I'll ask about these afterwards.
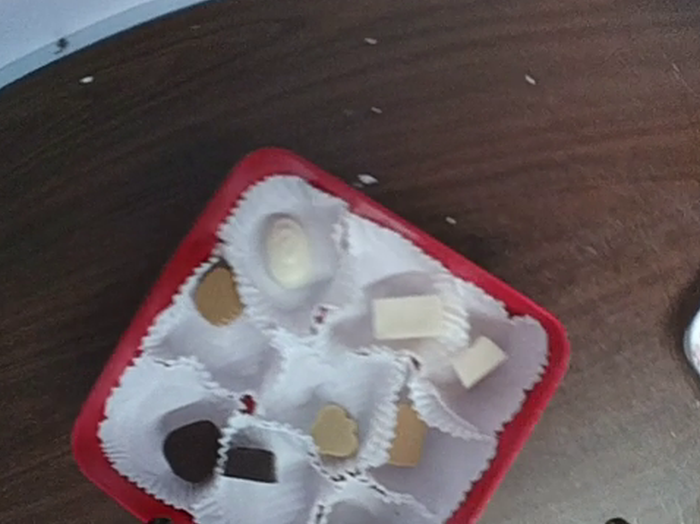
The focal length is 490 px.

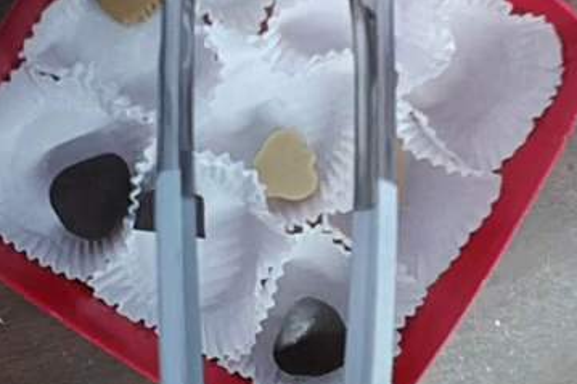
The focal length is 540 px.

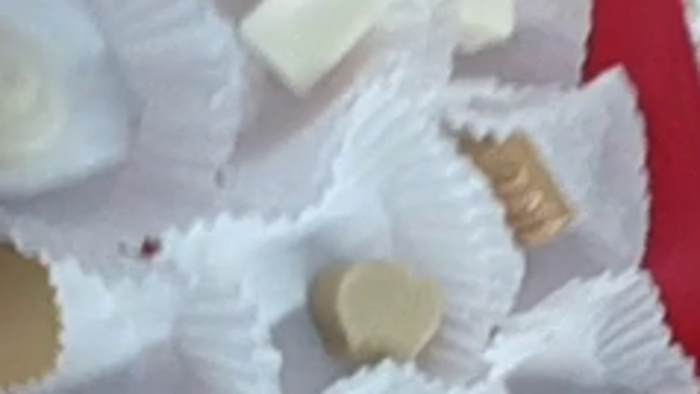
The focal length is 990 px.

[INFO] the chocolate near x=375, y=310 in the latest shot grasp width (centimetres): 3
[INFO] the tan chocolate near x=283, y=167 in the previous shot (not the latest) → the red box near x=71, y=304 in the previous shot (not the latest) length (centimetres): 9
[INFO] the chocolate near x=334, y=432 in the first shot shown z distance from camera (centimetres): 25
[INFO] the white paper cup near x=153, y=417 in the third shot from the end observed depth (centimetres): 23
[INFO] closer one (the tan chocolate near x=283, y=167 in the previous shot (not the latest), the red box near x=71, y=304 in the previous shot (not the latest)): red box
